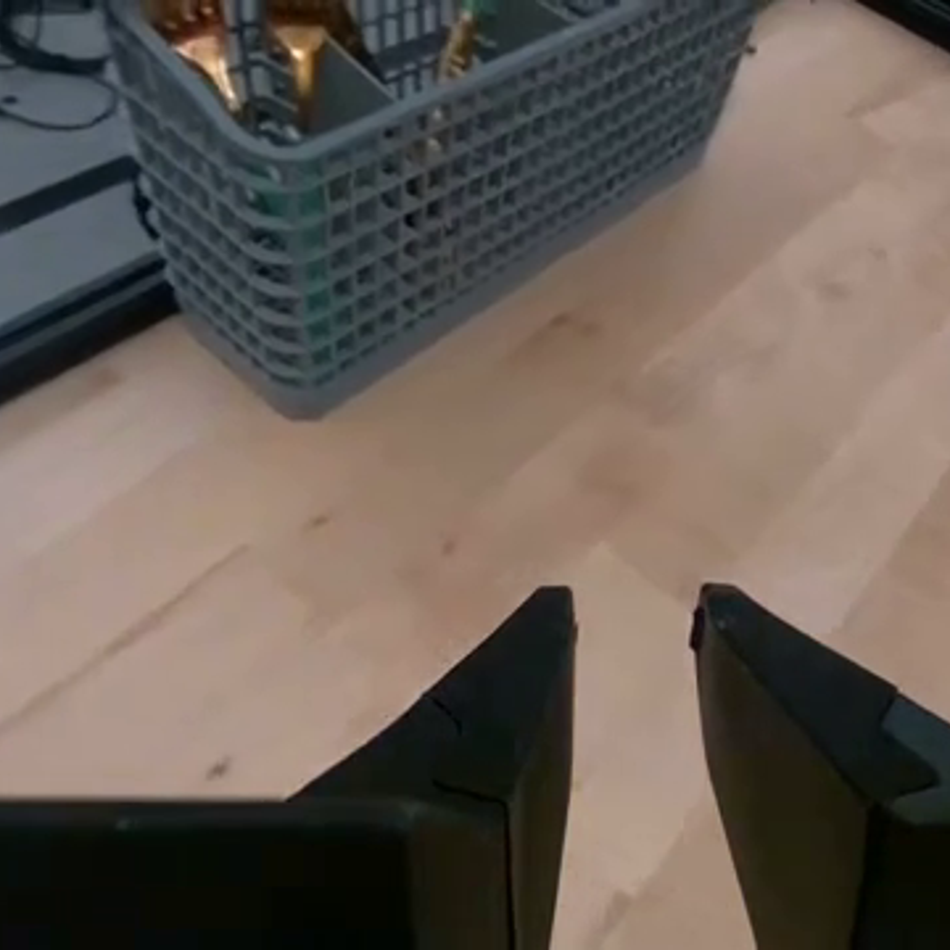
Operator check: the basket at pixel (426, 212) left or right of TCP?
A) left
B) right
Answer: A) left
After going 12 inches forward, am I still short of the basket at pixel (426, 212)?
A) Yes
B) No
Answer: B) No
